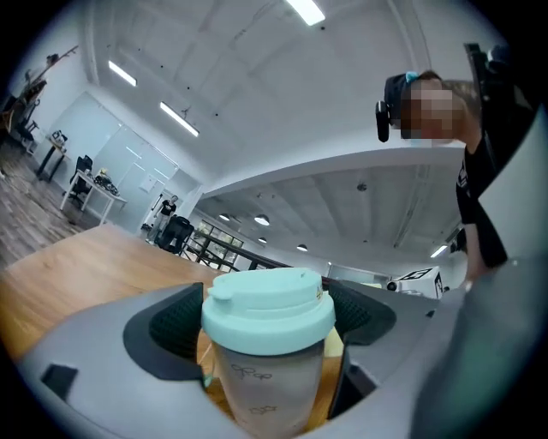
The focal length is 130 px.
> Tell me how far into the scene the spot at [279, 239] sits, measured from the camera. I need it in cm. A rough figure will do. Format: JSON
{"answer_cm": 746}
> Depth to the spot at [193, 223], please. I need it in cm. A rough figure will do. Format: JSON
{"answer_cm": 576}
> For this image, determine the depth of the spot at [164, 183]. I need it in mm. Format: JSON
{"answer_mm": 3028}
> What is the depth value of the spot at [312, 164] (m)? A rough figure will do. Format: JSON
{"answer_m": 1.41}
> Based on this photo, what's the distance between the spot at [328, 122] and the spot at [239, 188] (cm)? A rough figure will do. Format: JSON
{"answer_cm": 207}
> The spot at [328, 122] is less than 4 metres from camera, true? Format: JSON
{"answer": true}
